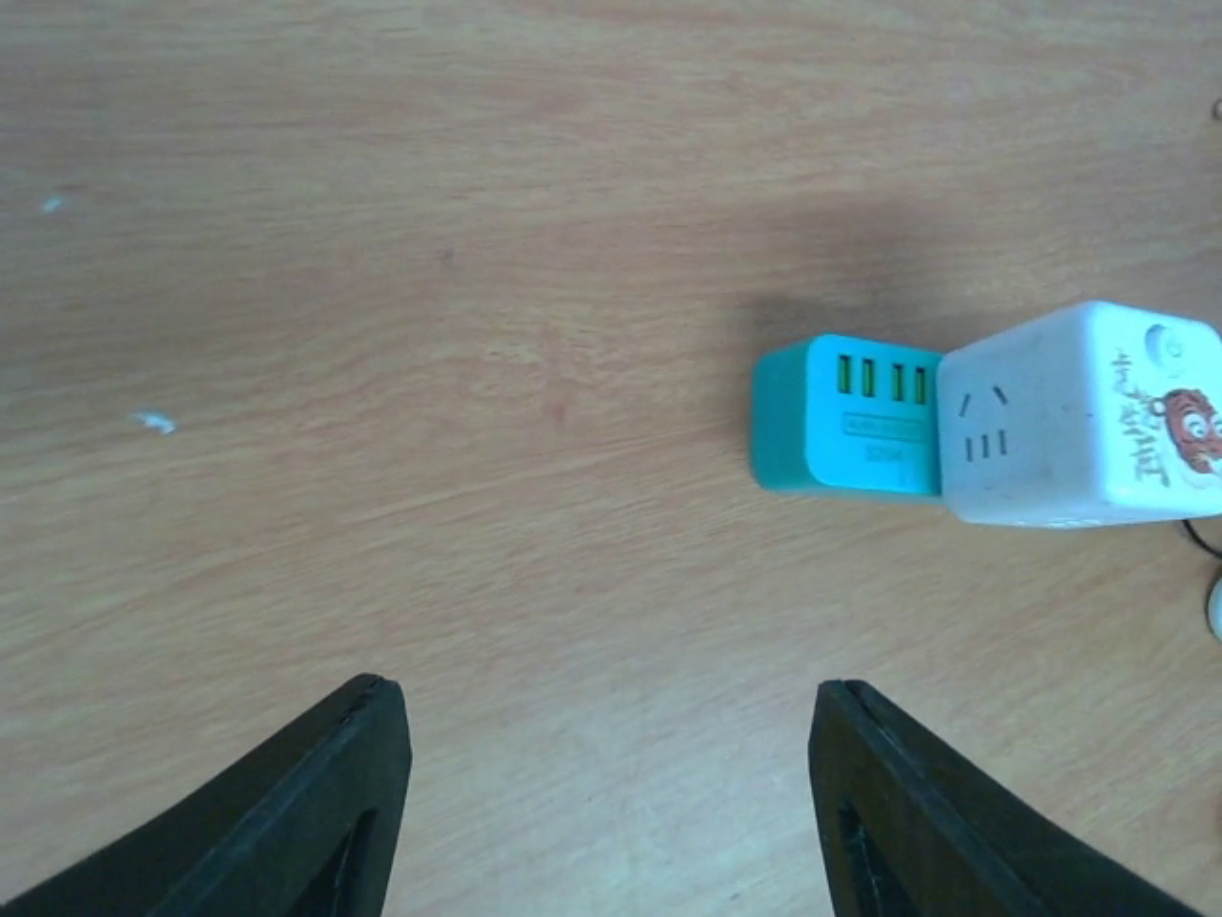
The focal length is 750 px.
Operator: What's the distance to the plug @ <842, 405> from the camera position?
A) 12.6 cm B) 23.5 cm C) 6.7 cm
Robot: B
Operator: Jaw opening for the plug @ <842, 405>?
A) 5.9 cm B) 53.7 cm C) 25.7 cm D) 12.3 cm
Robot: A
